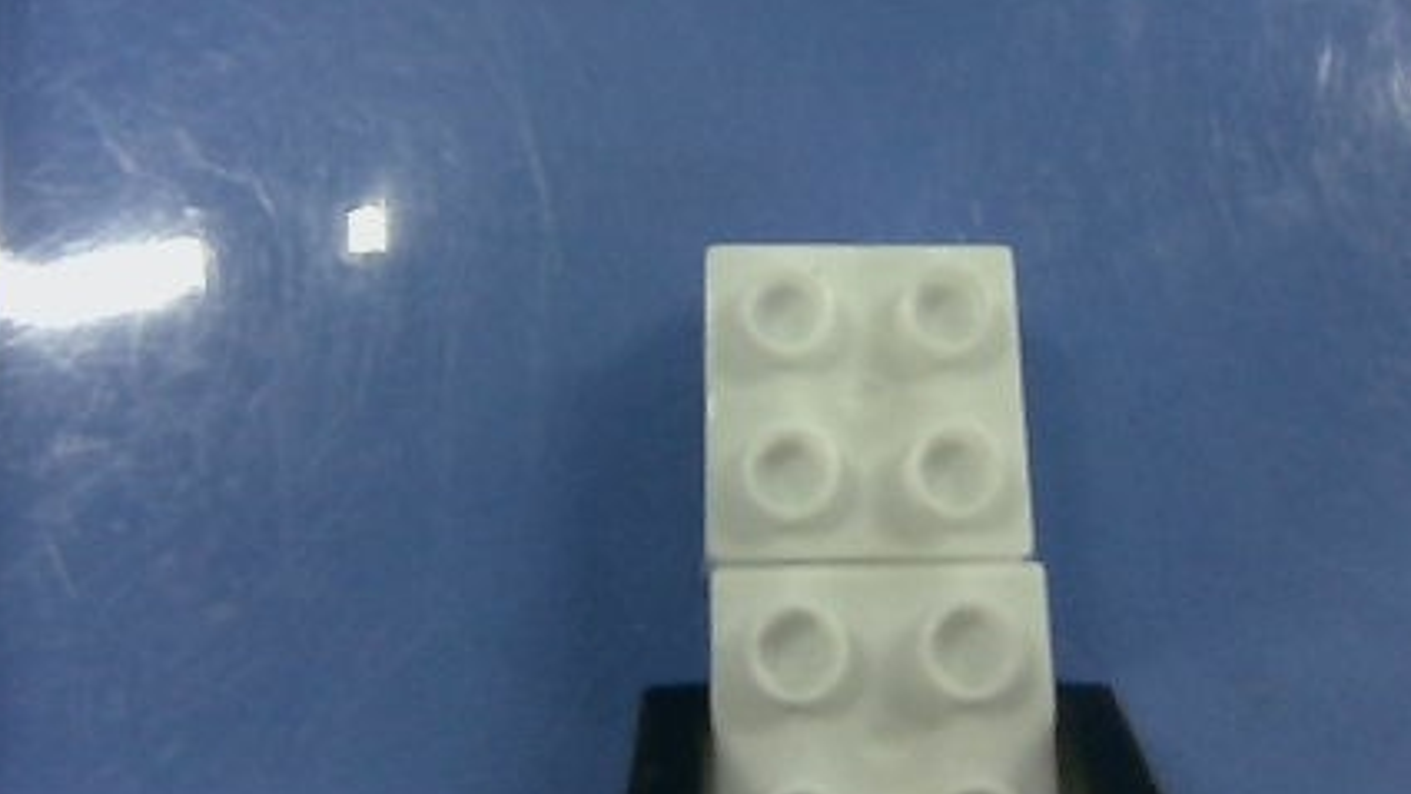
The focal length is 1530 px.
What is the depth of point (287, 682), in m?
0.16
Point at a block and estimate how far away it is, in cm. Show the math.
Location: (864, 367)
Opposite edges: (708, 405), (1020, 405)
Size in pixels = 1020 - 708 = 312 px
Real size ≈ 3.1 cm
Distance from the camera = focal length · real size / size in pixels = 1530 · 3.1 / 312 = 15.2 cm
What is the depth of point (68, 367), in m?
0.17
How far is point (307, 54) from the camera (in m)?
0.18
